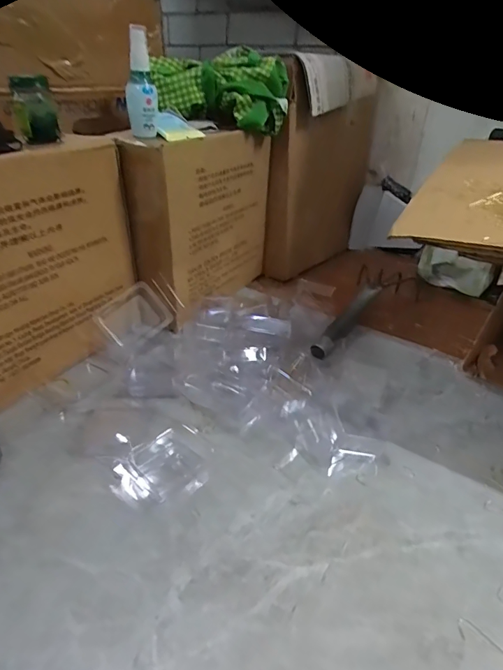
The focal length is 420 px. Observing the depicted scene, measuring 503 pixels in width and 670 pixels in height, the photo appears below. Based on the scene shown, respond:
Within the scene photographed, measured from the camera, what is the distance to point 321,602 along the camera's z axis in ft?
1.104

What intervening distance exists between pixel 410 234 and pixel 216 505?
0.344 meters

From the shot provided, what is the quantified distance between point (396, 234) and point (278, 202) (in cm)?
37.6

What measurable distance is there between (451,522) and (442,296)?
1.919 ft

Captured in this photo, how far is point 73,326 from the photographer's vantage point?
573 millimetres

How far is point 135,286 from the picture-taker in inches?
24.65

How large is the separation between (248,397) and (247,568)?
208 millimetres

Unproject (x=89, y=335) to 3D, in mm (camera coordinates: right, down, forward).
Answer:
(-230, 0, 599)

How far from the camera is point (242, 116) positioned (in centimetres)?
64.1

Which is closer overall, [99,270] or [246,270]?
[99,270]

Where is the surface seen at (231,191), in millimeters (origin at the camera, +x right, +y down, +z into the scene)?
(-32, -232, 685)

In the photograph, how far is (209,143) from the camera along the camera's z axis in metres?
0.602

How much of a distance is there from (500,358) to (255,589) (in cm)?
49.7

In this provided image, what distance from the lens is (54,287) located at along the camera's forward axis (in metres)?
0.528

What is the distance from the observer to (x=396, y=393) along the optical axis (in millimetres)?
559

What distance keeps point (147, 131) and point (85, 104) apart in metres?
0.234

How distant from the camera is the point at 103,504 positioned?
40.3 centimetres

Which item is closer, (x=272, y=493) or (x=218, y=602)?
(x=218, y=602)

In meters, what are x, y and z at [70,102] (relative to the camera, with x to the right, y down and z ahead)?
(-0.292, -0.375, 0.681)

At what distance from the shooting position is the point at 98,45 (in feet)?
2.363

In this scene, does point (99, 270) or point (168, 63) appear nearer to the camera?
point (99, 270)

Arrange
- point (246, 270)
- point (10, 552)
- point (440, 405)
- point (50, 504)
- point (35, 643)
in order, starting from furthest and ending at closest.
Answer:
point (246, 270) > point (440, 405) > point (50, 504) > point (10, 552) > point (35, 643)

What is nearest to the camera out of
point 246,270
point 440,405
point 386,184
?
point 440,405
